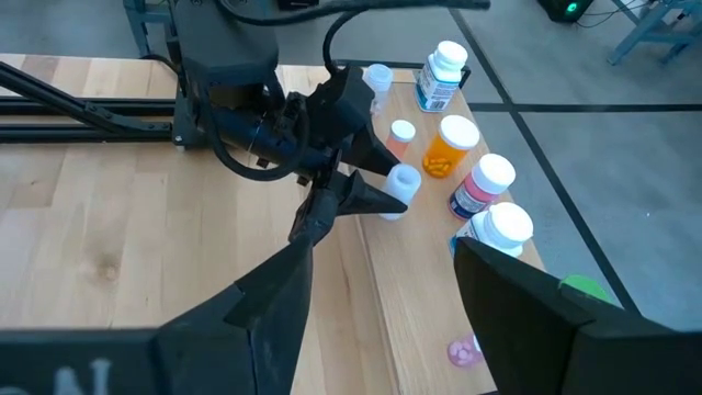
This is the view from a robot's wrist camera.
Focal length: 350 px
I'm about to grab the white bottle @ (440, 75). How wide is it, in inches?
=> It measures about 1.9 in.
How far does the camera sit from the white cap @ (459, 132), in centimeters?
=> It's 38.2 cm away.
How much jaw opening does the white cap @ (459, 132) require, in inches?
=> It measures about 1.7 in.
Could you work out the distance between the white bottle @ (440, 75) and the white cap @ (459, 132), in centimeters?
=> About 10.1 cm apart.
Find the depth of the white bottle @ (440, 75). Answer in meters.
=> 0.441 m.
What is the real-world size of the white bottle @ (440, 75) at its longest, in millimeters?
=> Maybe 90 mm.
